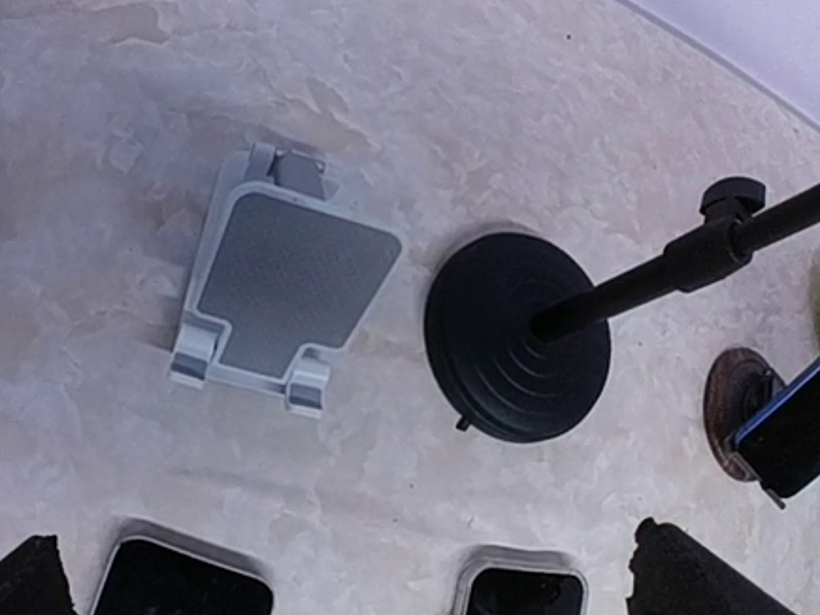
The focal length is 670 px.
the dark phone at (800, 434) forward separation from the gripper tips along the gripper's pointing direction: 17.0 cm
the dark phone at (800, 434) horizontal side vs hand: right
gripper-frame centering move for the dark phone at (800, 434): 26.5 cm to the right / 14.9 cm down
